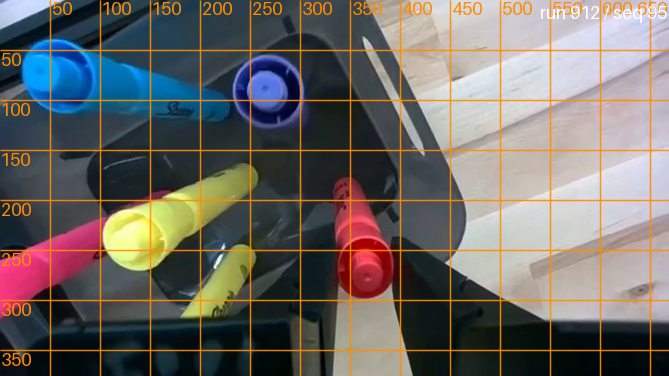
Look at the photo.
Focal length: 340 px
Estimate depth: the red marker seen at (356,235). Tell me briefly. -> Depth: 0.101 metres.
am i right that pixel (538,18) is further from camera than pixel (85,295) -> No
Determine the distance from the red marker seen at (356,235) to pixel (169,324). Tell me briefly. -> ~0.070 metres
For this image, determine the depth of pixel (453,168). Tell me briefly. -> Roughly 0.215 metres from the viewpoint.
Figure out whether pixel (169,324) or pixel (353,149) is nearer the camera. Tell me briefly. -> It's pixel (169,324).
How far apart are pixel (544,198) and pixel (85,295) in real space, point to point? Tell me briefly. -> Looks like 0.313 metres.
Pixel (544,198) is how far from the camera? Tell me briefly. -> Somewhere near 0.218 metres.
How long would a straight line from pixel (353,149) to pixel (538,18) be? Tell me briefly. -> It's about 0.133 metres.
